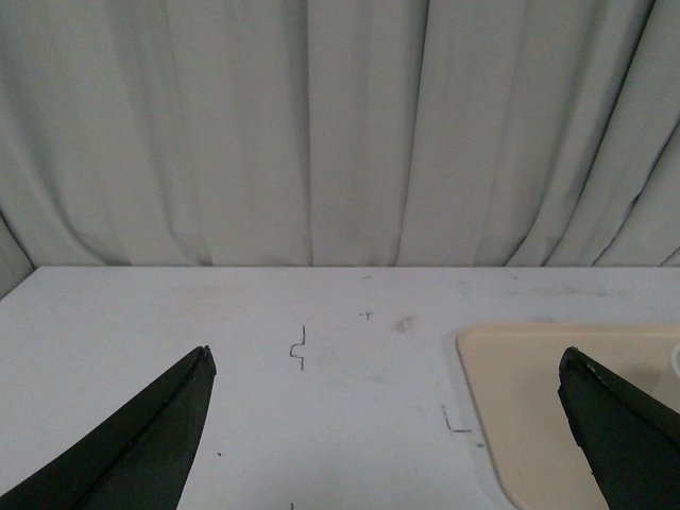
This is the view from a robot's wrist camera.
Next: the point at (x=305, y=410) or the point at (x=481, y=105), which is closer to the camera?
the point at (x=305, y=410)
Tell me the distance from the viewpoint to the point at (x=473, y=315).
0.529 m
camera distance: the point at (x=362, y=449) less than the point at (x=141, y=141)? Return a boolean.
true
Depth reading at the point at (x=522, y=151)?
0.511 m
